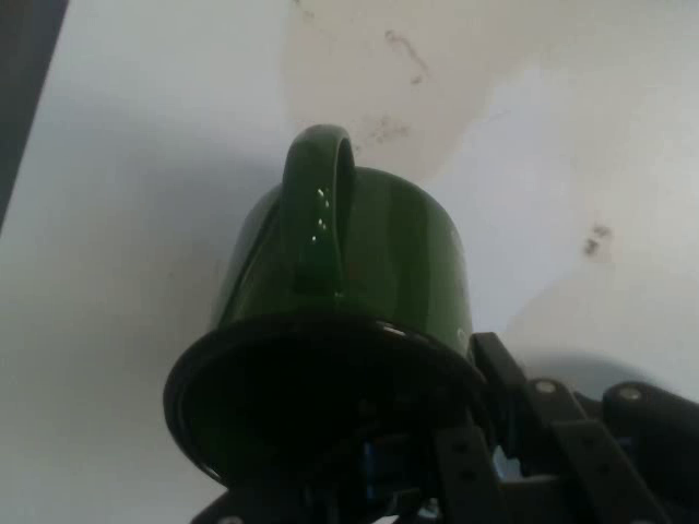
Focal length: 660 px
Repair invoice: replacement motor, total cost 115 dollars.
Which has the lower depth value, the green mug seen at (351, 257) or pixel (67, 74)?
The green mug seen at (351, 257).

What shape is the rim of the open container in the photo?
The rim is round.

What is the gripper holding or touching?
A green mug

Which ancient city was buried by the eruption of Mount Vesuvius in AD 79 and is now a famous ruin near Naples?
The city was Pompeii.

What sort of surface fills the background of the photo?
A pale, stained flat surface

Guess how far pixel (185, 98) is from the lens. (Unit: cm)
Approximately 32.7 centimeters.

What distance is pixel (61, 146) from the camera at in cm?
Approximately 33.7 centimeters.

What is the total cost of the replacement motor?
The replacement motor costs 115 dollars in total.

